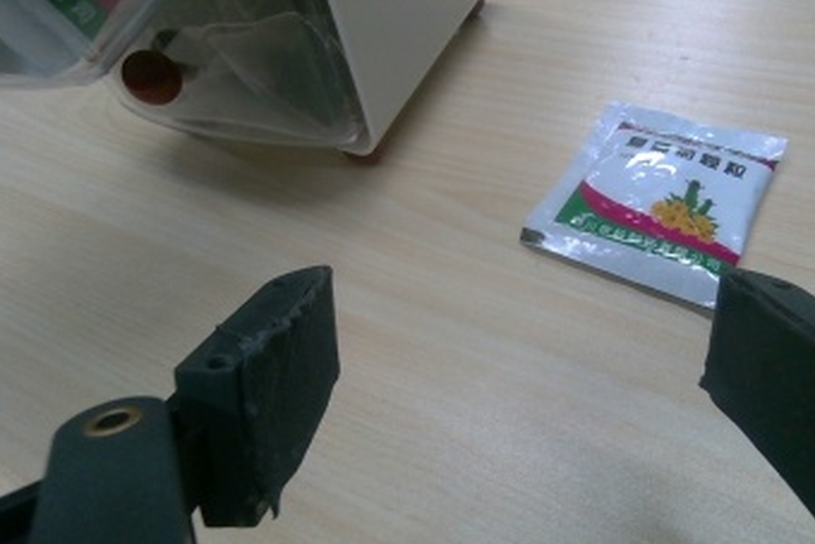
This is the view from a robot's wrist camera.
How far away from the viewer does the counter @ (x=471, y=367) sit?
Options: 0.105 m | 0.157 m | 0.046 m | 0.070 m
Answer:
0.157 m
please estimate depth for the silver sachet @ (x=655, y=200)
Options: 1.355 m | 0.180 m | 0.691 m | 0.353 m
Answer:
0.180 m
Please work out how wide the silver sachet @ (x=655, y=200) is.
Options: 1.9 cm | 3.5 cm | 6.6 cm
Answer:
6.6 cm
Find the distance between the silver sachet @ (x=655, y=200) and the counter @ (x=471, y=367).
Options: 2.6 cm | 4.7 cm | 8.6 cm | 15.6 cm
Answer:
8.6 cm
